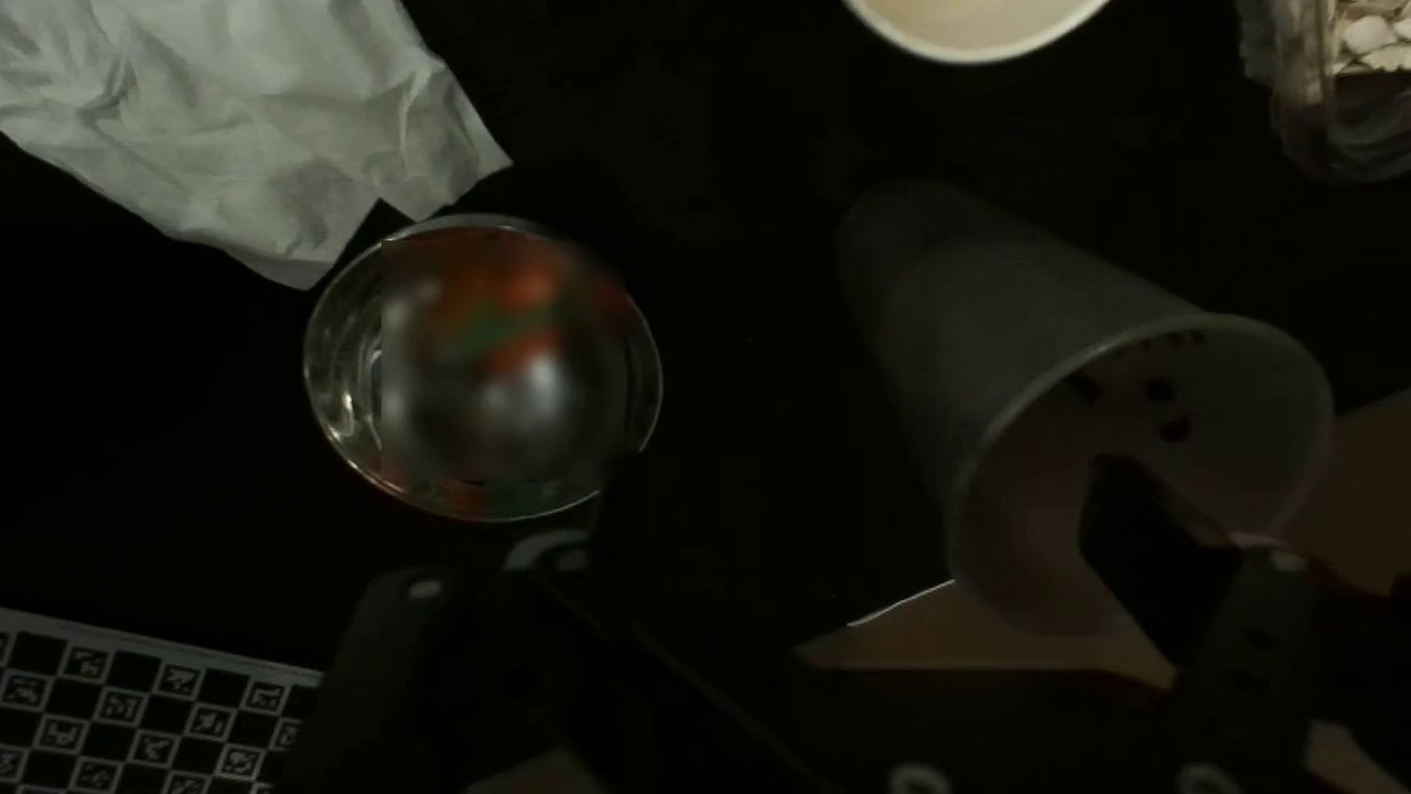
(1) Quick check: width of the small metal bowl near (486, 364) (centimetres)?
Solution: Roughly 11.8 cm
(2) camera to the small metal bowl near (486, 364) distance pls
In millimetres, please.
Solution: Roughly 316 mm
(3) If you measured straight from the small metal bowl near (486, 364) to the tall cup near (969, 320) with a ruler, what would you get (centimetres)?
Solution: Roughly 18.6 cm
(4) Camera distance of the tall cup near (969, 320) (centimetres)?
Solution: Roughly 21.9 cm
